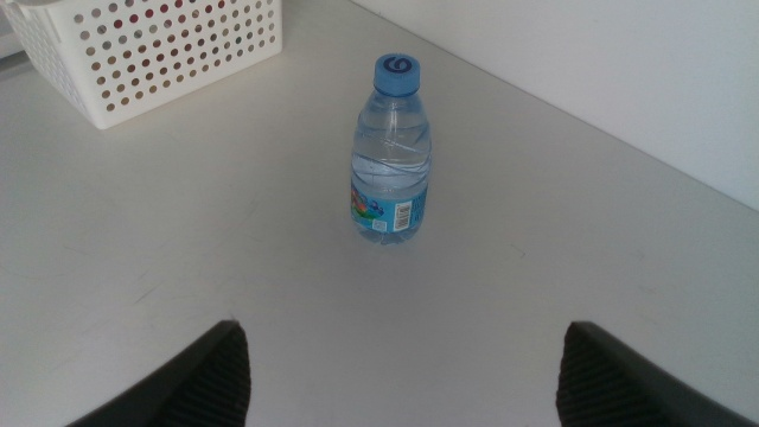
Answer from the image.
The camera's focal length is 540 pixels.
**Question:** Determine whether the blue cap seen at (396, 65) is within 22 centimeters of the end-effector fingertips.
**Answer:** No.

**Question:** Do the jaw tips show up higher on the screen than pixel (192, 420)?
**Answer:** Yes.

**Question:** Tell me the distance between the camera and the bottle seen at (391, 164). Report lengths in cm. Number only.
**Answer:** 40.2

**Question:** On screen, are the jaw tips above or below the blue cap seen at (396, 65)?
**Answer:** Below.

